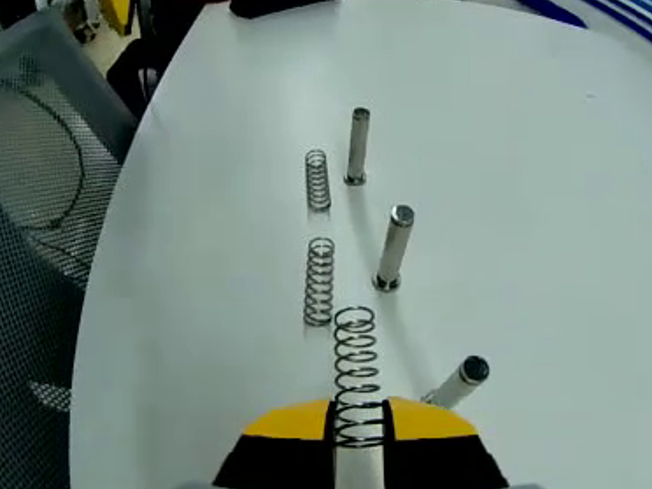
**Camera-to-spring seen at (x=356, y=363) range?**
Depth: 18.6 cm.

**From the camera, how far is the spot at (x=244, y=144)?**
Maybe 30.0 cm.

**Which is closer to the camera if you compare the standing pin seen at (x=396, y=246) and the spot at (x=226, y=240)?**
The standing pin seen at (x=396, y=246) is the nearer one.

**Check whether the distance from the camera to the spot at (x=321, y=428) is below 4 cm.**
no

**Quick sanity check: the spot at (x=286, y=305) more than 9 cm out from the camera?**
yes

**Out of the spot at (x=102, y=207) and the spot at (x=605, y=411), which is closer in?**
Going with the spot at (x=605, y=411).

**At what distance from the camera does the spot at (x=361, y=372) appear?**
Roughly 18.2 cm.

